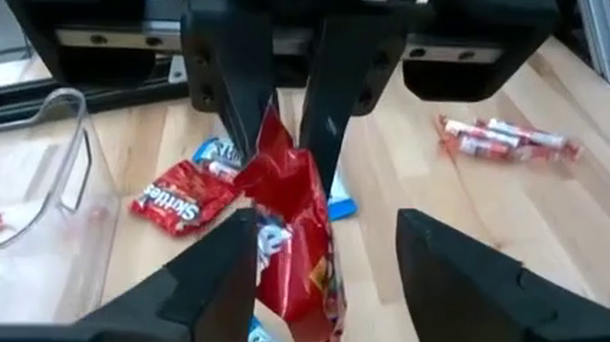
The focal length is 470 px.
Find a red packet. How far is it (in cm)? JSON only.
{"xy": [183, 191], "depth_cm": 40.6}
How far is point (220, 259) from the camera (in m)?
0.078
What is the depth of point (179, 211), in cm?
39.0
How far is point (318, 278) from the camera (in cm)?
11.1
